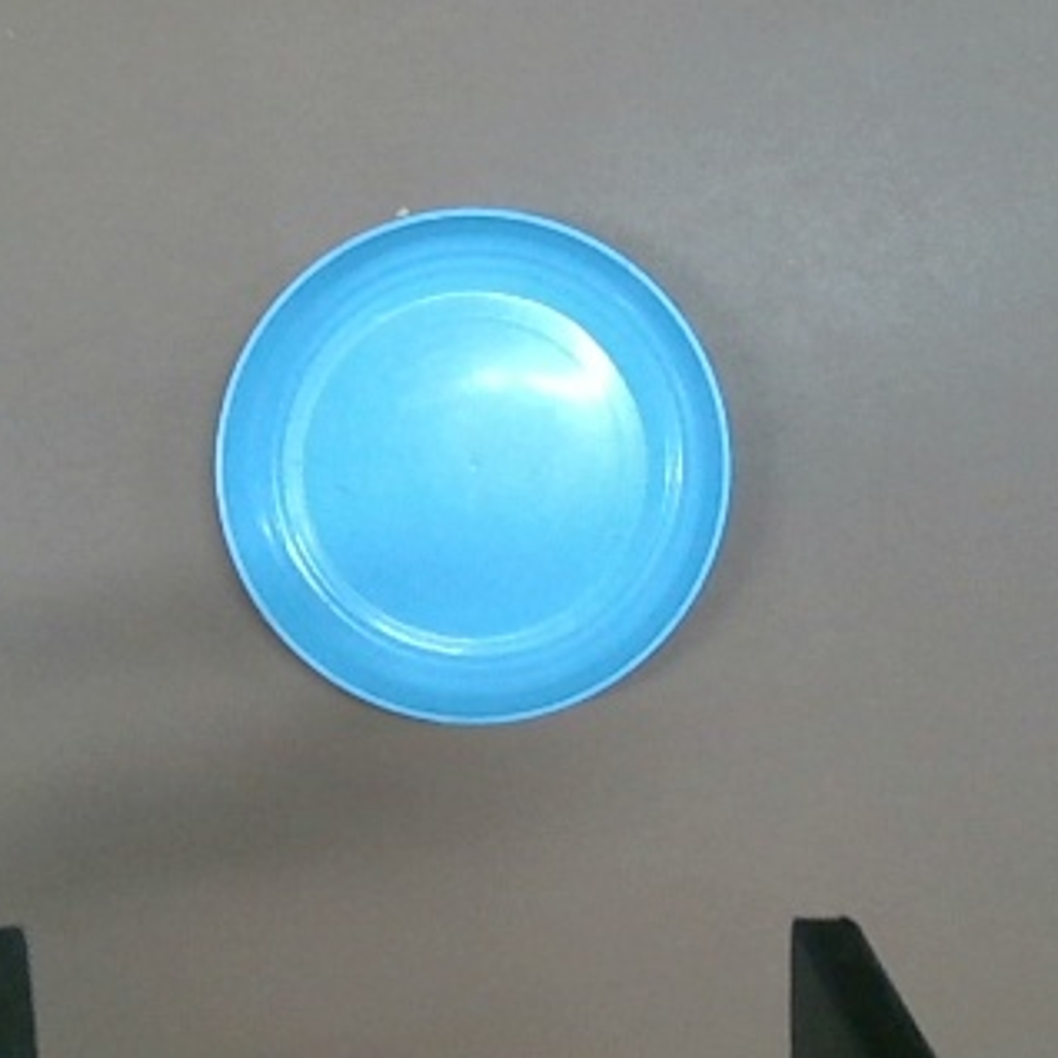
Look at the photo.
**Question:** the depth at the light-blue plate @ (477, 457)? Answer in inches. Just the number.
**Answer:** 19.9

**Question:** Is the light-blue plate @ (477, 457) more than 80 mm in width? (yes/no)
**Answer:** yes

